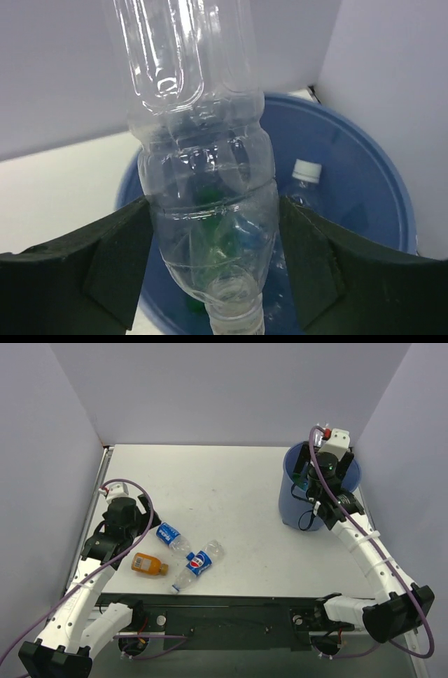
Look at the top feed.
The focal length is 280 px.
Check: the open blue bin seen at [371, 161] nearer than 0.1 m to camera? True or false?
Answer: False
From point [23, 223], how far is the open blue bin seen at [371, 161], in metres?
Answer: 0.599 m
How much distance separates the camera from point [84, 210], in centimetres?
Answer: 53.2 cm
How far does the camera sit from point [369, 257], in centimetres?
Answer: 6.6 cm
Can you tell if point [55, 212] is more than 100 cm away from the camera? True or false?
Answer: False
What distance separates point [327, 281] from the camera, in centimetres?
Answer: 7.9 cm
